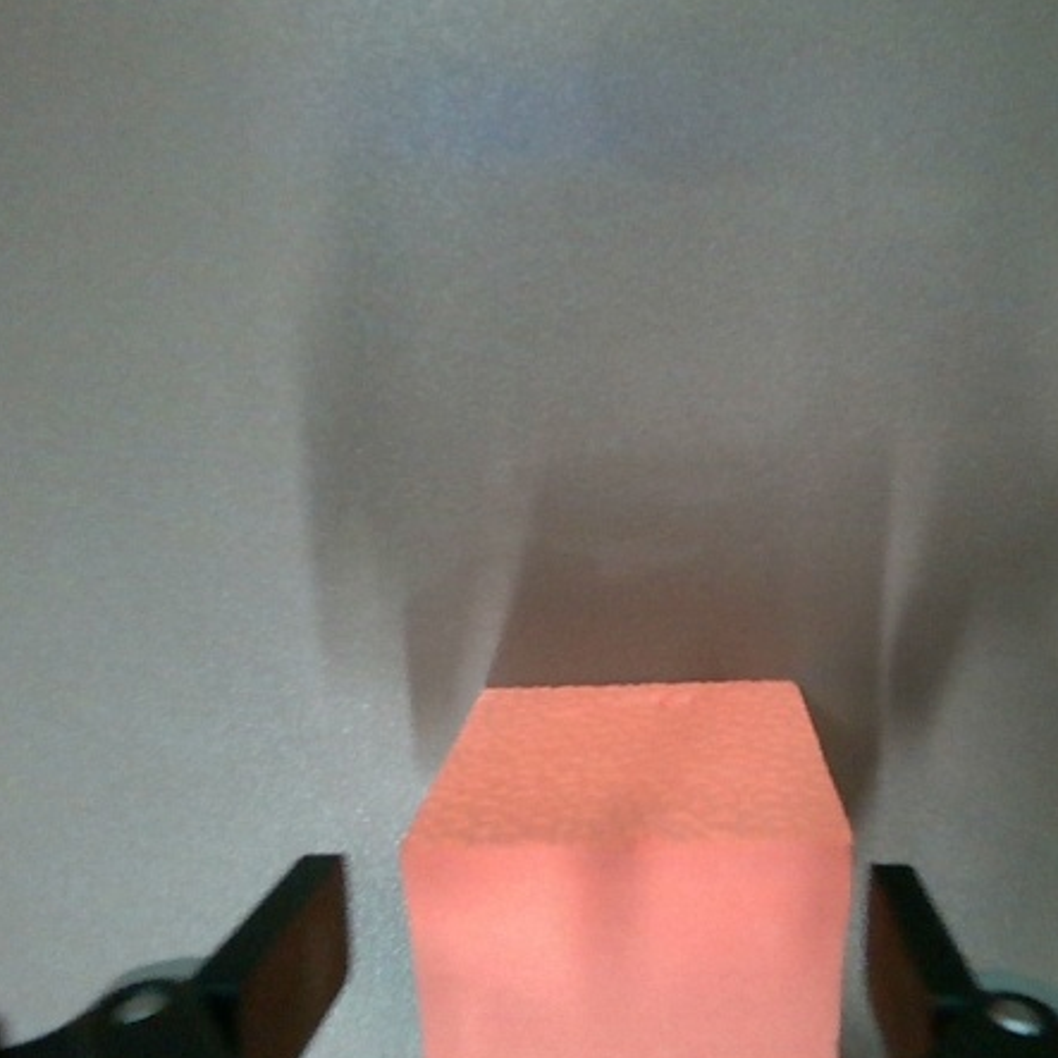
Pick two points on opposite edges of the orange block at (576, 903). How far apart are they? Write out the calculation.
True size ≈ 5.8 cm
Endpoints: (407, 903), (851, 903)
Apparent size = 851 - 407 = 444 px
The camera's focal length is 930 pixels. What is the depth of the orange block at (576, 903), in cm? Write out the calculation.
Depth = focal length × true size / apparent size = 930 × 5.8 / 444 = 12.1 cm
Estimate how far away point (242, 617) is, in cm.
16.8
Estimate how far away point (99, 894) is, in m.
0.18
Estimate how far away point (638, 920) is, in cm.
12.0
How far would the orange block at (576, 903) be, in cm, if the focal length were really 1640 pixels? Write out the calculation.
Depth = focal length × true size / apparent size = 1640 × 5.8 / 444 = 21.4 cm
